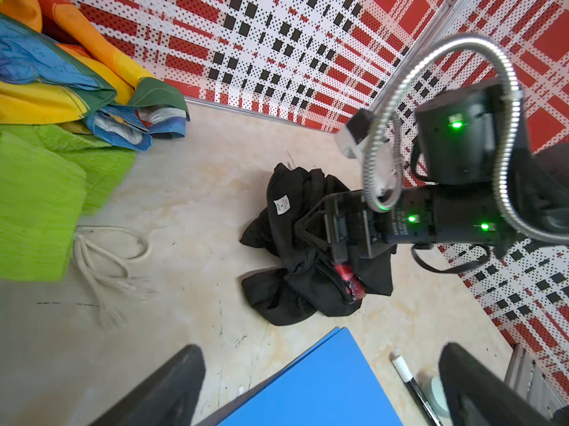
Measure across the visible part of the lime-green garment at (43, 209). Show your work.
Real size ≈ 12.7 cm
Endpoints: (39, 280), (49, 125)
Apparent size = √((49 − 39)² + (280 − 125)²) = 155 px
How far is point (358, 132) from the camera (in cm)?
26.5
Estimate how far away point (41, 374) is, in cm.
18.7
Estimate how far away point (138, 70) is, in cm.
30.8
